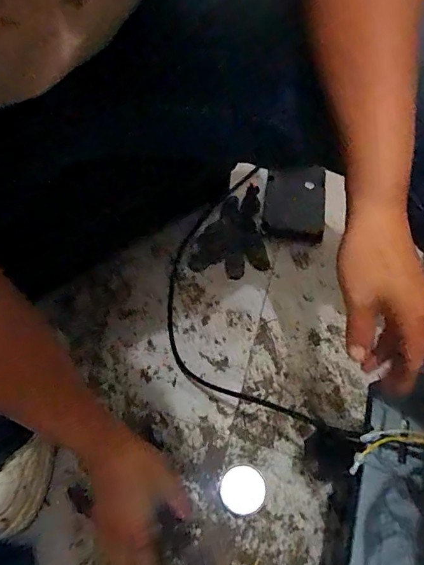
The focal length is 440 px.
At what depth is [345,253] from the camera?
0.31 metres

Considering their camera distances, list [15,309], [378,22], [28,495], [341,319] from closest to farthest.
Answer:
1. [378,22]
2. [15,309]
3. [28,495]
4. [341,319]

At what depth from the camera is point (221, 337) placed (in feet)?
2.06

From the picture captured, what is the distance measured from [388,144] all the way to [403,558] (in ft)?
1.21

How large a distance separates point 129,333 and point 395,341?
0.39 meters

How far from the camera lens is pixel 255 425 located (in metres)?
0.57

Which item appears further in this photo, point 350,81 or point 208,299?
point 208,299

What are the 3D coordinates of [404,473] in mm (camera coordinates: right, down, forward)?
(189, 187, 438)

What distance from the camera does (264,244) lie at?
693 mm

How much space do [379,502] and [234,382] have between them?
22.6 cm

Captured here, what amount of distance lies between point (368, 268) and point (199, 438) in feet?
1.16

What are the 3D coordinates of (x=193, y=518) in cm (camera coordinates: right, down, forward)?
(-2.2, 27.8, 52.1)

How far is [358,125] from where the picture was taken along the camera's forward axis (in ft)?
0.99

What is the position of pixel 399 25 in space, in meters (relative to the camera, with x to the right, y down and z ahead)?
(0.123, -0.169, 0.284)

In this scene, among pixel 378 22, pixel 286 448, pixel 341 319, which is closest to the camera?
pixel 378 22

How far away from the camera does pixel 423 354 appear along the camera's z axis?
316 millimetres

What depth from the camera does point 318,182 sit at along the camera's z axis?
720mm

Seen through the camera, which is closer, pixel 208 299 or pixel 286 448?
pixel 286 448

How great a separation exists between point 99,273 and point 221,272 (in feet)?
0.60

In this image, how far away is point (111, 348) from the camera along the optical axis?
0.61 meters

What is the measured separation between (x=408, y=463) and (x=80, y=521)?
1.233 ft

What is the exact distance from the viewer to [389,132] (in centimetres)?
29.2

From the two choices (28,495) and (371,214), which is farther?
(28,495)
